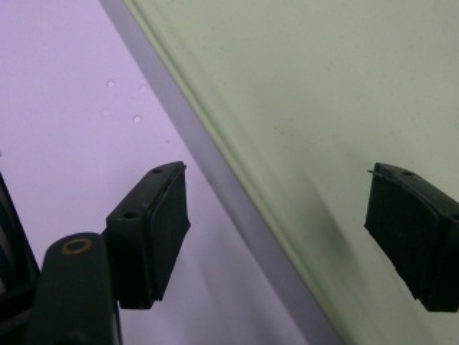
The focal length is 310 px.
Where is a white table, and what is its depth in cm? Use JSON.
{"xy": [55, 86], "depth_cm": 13.9}
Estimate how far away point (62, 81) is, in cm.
14.0
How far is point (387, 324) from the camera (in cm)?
11.6
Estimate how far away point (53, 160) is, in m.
0.130
